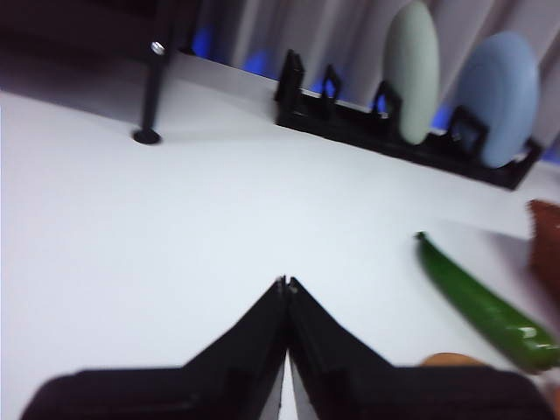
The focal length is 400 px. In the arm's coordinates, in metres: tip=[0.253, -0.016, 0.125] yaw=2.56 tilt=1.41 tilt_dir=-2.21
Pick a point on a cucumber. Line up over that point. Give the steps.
Cucumber: pixel (481, 302)
Where the gripper would land: below the picture
Error right in the picture ≈ 0.193 m
Error up in the picture ≈ 0.139 m
Picture right, in the arm's axes = (cos(yaw), sin(yaw)) = (cos(2.56), sin(2.56)) = (-0.836, 0.549)
Picture up, in the arm's axes = (-sin(yaw), cos(yaw)) = (-0.549, -0.836)
Move = error right × picture right + error up × picture up = 0.193 × (-0.836, 0.549) + 0.139 × (-0.549, -0.836) = (-0.238, -0.010) m
Goal = tip + move = (0.253, -0.016) + (-0.238, -0.010) = (0.015, -0.026) m
Distance to move = √((-0.238)² + (-0.010)²) = 0.238 m
Lined up already (within 0.02 m)? 0.238 ≥ 0.02, so no
